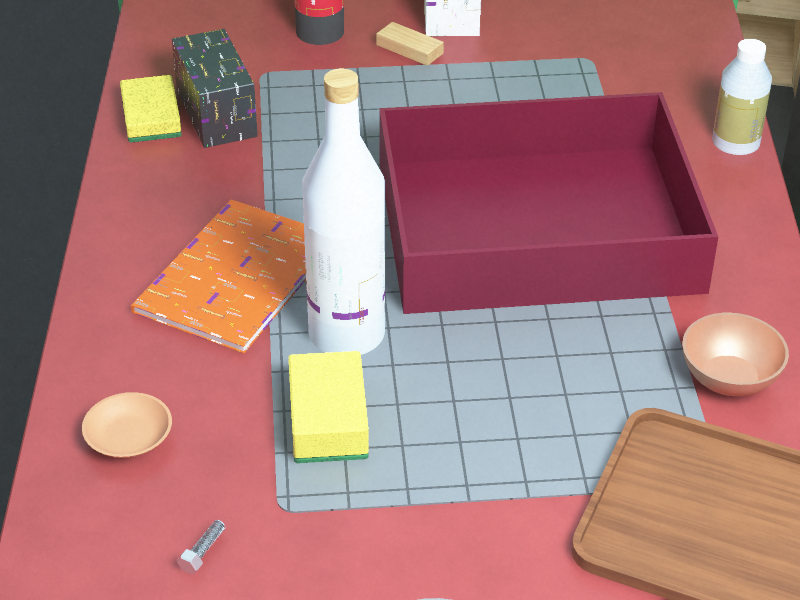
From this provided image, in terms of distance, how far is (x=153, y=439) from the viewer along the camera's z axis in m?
1.547

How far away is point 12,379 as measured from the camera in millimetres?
2575

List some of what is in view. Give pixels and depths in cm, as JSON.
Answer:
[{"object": "bowl", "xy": [734, 353], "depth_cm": 163.2}]

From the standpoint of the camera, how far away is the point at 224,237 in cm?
175.5

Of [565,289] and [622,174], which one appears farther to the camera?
[622,174]

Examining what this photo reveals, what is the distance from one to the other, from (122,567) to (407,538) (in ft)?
0.814

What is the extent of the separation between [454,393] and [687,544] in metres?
0.274

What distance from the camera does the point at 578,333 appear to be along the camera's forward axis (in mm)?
1661

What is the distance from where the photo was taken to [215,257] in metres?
1.730

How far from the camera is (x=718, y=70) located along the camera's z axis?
2.015 metres

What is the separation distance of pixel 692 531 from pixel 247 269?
0.538 m

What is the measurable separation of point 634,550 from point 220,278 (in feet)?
1.714

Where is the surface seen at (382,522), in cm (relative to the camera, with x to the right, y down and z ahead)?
(-1.6, 19.7, 147.9)

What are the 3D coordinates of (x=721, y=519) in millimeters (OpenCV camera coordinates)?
(284, 194, 1477)

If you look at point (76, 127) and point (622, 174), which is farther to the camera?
point (76, 127)

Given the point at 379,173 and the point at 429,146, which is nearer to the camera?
the point at 379,173

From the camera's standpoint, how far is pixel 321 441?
59.48 inches

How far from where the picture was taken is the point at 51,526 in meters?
1.474
